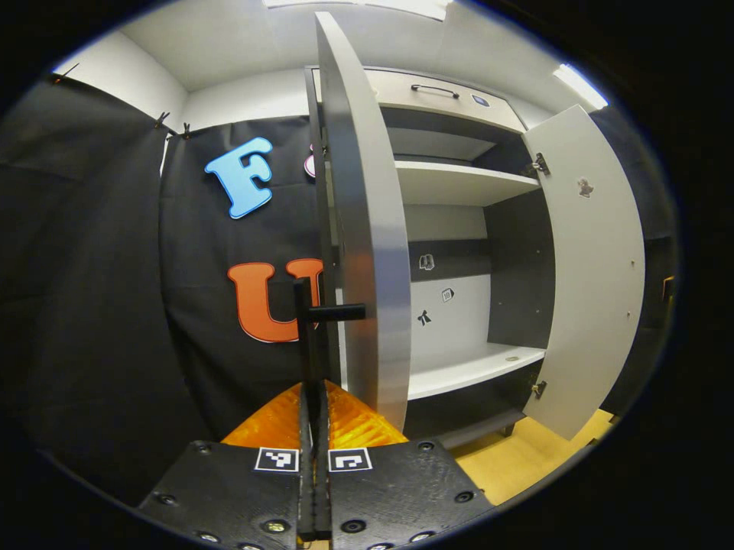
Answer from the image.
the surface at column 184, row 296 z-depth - 59.2 cm
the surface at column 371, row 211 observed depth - 11.2 cm
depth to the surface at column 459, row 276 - 60.8 cm
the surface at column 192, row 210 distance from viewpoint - 59.7 cm
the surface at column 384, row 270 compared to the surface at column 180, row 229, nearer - the surface at column 384, row 270
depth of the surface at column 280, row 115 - 71.4 cm
